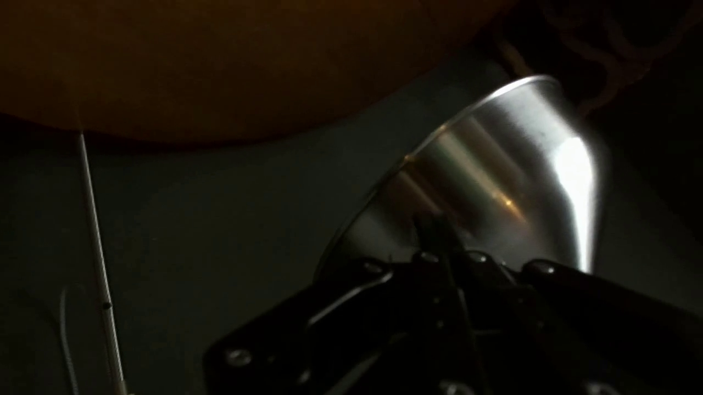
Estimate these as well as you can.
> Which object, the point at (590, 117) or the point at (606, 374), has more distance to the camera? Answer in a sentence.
Of the point at (590, 117) and the point at (606, 374), the one farther from the camera is the point at (590, 117).
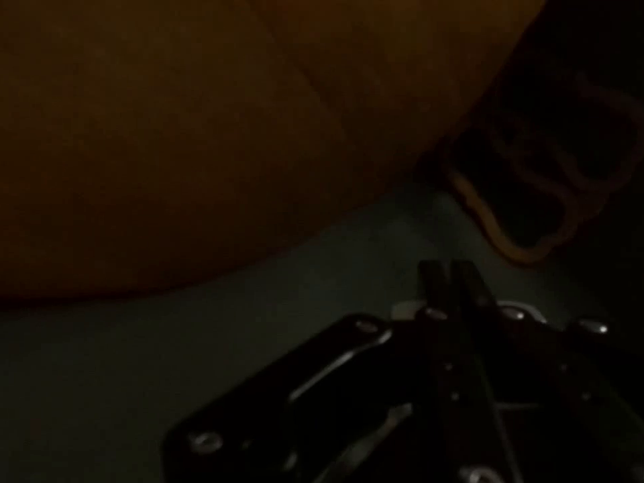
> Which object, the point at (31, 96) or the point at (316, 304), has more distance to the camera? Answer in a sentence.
Of the point at (31, 96) and the point at (316, 304), the one farther from the camera is the point at (316, 304).
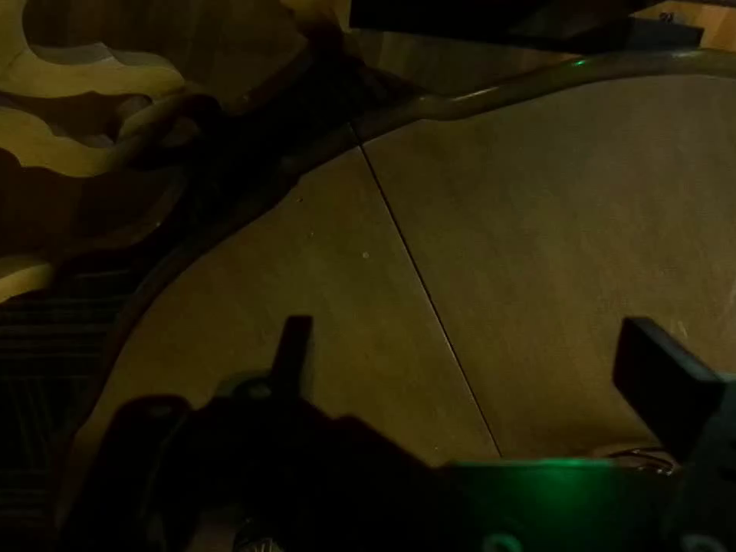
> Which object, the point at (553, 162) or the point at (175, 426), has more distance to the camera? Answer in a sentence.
Of the point at (553, 162) and the point at (175, 426), the one farther from the camera is the point at (553, 162).
